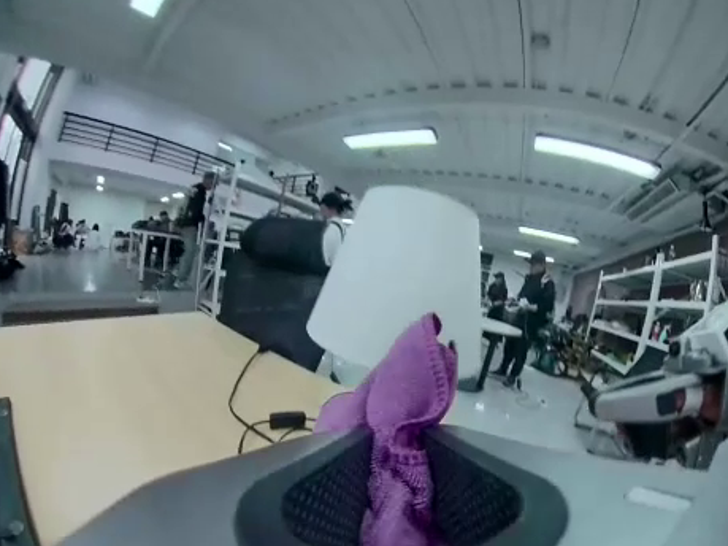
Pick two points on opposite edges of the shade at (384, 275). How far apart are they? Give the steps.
True span ≈ 14.7 cm
Endpoints: (331, 270), (479, 285)
Span in pixels = √((479 − 331)² + (285 − 270)²) = 149 px
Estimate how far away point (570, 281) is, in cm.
470.3
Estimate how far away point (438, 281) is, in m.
0.200
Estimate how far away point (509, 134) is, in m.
2.210
